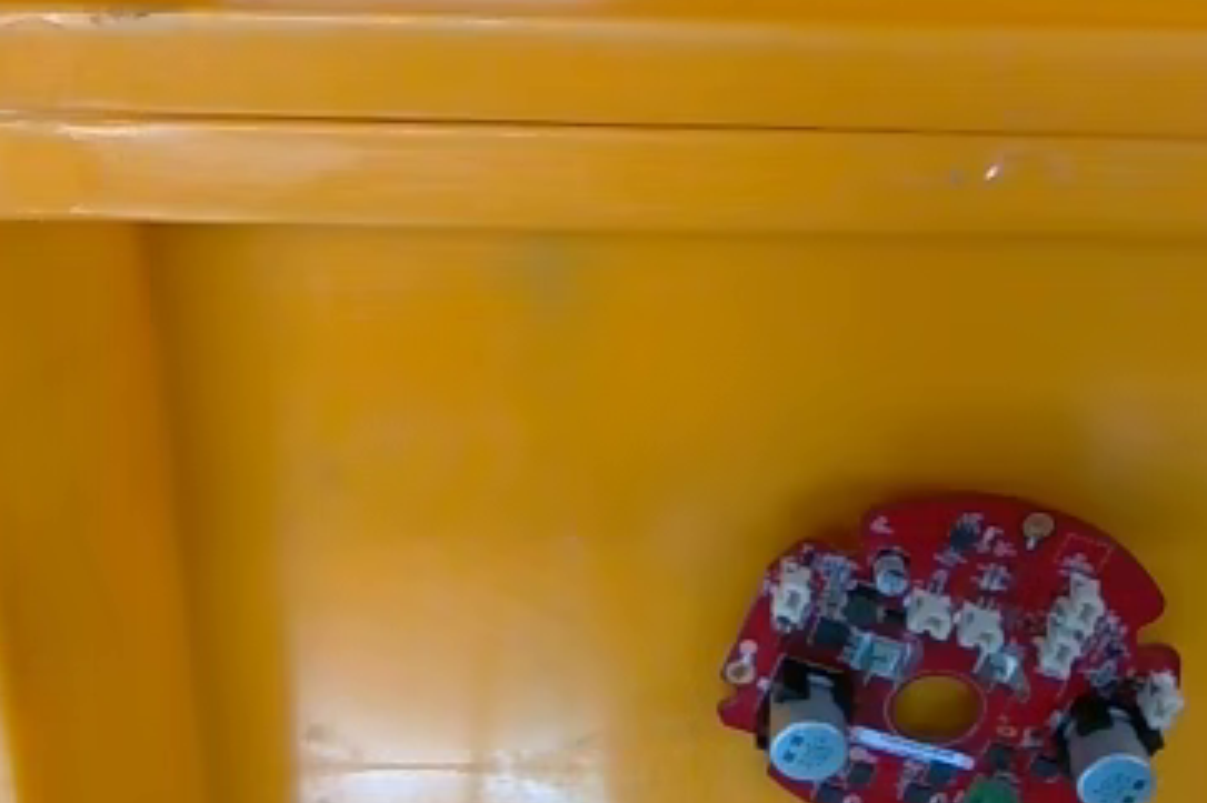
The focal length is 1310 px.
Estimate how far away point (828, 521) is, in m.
0.271
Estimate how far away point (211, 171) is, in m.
0.183
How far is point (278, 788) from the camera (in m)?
0.287
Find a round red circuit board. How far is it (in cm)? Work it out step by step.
Pixel: (1018, 614)
Endpoints: (728, 692), (1135, 638)
Apparent span = sqrt((1135 - 728)**2 + (692 - 638)**2) = 411 px
Physical span ~ 8.5 cm
Depth = focal length * physical span / apparent span = 1310 * 8.5 / 411 = 27.1 cm
